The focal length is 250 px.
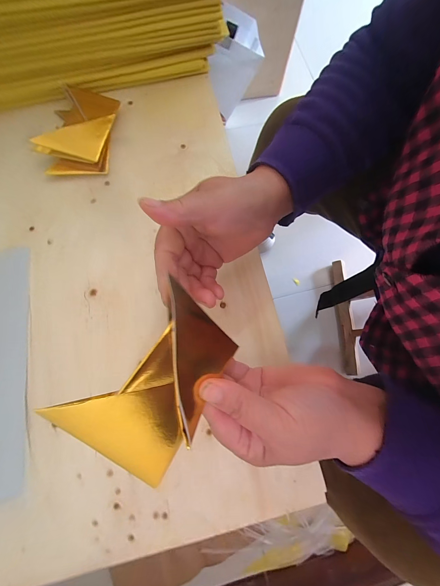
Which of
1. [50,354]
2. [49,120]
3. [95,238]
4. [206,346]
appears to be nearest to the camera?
[206,346]

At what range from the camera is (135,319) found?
0.28 meters

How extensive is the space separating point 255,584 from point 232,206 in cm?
78.2

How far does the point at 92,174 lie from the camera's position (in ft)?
1.02

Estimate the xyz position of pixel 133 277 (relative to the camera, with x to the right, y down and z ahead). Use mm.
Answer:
(-101, -18, 289)

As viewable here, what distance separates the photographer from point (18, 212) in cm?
30.1

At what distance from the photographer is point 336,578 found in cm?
49.9

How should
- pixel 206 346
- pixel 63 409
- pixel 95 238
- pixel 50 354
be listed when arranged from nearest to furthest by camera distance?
pixel 63 409, pixel 206 346, pixel 50 354, pixel 95 238

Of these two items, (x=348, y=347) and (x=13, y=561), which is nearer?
(x=13, y=561)

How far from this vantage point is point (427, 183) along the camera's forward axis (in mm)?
189

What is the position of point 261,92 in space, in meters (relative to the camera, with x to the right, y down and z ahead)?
(0.150, -0.719, 0.891)

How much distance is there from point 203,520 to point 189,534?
17 mm

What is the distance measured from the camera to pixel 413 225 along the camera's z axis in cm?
19.6

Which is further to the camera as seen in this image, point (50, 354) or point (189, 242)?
point (50, 354)

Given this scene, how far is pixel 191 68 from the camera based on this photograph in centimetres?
34.8

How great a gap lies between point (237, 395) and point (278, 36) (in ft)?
3.43

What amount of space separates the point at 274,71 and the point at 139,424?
3.662 feet

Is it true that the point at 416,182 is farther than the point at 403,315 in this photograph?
No

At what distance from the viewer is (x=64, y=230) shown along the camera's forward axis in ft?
0.98

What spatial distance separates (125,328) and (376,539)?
0.32m

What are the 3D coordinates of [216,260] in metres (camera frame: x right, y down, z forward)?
(-0.003, -0.032, 0.242)

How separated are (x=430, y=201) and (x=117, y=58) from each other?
1.289 ft

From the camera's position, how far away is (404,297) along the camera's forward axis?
0.20 metres
